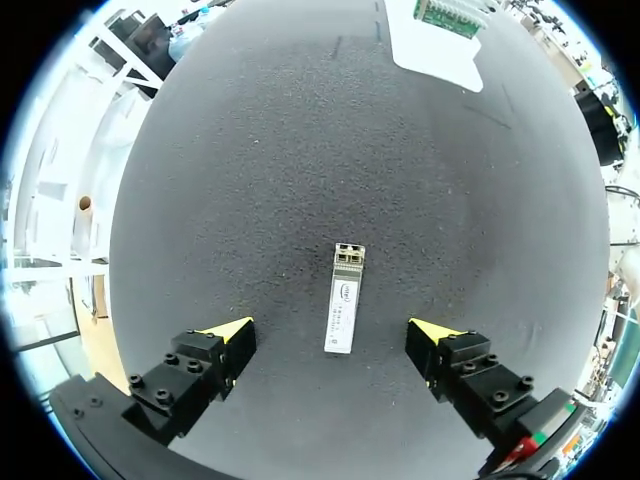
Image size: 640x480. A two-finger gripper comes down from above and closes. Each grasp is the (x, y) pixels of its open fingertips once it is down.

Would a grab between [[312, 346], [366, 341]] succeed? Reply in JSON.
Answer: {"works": true}

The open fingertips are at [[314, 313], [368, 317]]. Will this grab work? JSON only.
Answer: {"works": true}

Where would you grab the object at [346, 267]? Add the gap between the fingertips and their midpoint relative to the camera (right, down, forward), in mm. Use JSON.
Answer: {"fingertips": [[308, 296], [377, 302]], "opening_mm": 36, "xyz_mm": [7, 28, 105]}

